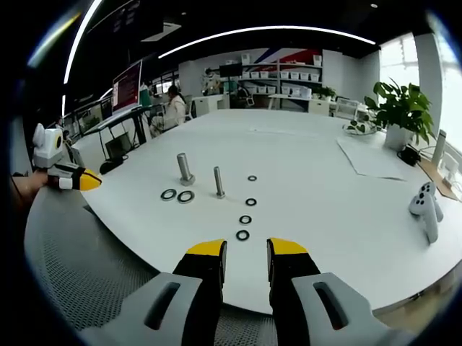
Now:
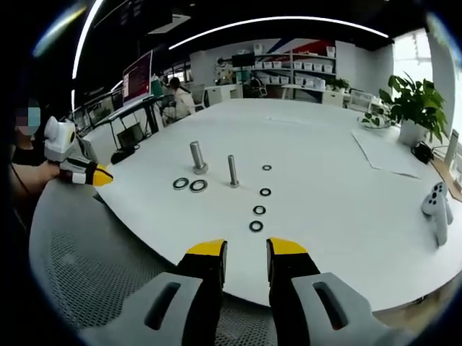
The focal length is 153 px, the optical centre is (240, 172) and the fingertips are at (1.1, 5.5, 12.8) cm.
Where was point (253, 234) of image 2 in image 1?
[240, 243]
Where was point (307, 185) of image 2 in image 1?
[292, 194]
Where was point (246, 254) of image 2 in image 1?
[234, 262]
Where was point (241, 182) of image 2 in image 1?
[227, 192]
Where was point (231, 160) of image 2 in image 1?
[217, 171]
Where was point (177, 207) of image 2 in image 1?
[165, 218]
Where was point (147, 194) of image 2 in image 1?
[135, 206]
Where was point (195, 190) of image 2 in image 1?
[183, 201]
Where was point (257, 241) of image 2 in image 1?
[244, 250]
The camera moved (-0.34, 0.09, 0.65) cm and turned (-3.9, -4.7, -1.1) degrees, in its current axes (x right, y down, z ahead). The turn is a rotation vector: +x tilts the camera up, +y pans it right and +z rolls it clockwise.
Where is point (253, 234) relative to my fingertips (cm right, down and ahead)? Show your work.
In image 1: (240, 243)
Lens distortion: small
Without the rotation = (240, 243) rotated by (3.9, 4.7, 1.1) degrees = (251, 231)
Parallax in y = 231 - 234 = -3 px, too small to triangulate
Estimated depth ≈ 19.2 cm
Right of the camera ≈ 1.7 cm
Down from the camera ≈ 8.3 cm
Offset = (right, down, depth) - fingertips = (1.7, 8.3, 19.2) - (1.1, 5.5, 12.8) = (0.6, 2.8, 6.4) cm
Would closing now pinch that exact spot? no
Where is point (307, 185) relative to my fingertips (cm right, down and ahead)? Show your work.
In image 1: (292, 194)
Lens distortion: small
Without the rotation = (292, 194) rotated by (3.9, 4.7, 1.1) degrees = (306, 185)
Parallax in x = 306 - 307 = -1 px, too small to triangulate
Estimated depth ≈ 26.1 cm
Right of the camera ≈ 12.2 cm
Down from the camera ≈ 2.4 cm
Offset = (right, down, depth) - fingertips = (12.2, 2.4, 26.1) - (1.1, 5.5, 12.8) = (11.1, -3.1, 13.3) cm
Would closing now pinch that exact spot? no
